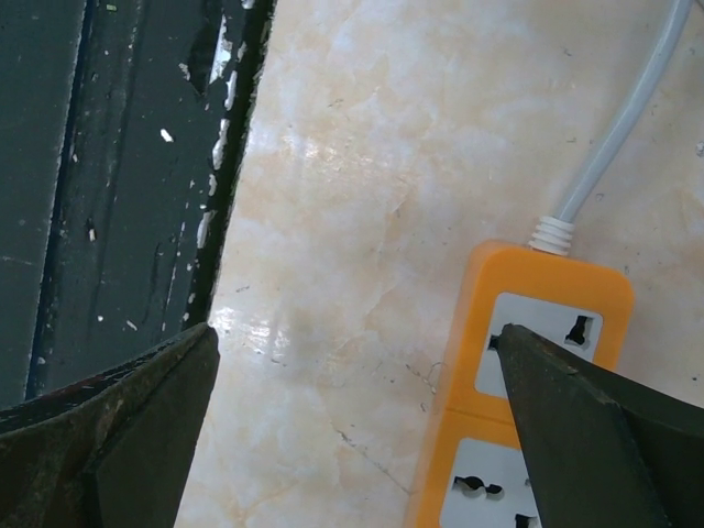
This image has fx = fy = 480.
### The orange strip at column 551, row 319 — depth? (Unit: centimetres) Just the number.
14.2

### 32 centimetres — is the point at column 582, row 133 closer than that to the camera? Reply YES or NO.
YES.

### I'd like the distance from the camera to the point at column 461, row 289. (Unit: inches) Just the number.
6.8

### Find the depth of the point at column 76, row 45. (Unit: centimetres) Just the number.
18.8

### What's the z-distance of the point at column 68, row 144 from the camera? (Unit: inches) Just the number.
7.6

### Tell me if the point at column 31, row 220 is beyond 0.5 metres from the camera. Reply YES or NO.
NO.

